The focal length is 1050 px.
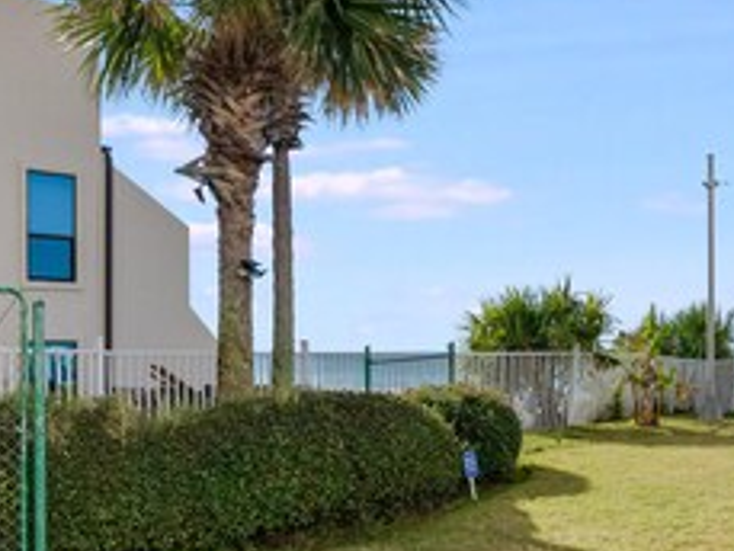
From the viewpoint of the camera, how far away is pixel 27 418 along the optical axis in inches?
294

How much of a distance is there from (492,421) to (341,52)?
5.15m

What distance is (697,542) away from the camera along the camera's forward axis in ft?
29.3

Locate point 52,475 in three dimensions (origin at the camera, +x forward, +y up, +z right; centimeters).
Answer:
(753, -148, -231)

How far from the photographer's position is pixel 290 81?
34.3 ft

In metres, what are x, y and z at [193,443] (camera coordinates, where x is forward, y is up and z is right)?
(8.25, -1.35, -1.39)

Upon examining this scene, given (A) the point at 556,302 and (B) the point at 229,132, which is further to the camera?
(A) the point at 556,302

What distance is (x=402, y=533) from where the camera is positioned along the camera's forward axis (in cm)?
963

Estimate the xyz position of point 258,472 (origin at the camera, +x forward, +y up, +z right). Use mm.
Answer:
(8568, -1640, -907)

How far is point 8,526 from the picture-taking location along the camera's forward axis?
7419 millimetres

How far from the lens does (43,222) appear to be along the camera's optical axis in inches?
642

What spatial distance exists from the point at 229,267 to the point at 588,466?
696 cm

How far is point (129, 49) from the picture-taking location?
10887 millimetres

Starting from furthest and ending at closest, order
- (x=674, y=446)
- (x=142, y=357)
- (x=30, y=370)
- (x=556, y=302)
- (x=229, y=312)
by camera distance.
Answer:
(x=556, y=302), (x=674, y=446), (x=142, y=357), (x=229, y=312), (x=30, y=370)

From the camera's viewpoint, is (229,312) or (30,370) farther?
(229,312)

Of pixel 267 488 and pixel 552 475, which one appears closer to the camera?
pixel 267 488

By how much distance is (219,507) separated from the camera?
8.25 metres

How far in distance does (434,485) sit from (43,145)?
897 centimetres

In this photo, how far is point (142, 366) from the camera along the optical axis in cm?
1316

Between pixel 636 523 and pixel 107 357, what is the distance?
5879 millimetres

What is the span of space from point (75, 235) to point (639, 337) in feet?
43.5

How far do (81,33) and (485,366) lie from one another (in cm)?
1099

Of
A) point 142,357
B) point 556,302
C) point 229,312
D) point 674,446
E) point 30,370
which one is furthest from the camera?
point 556,302
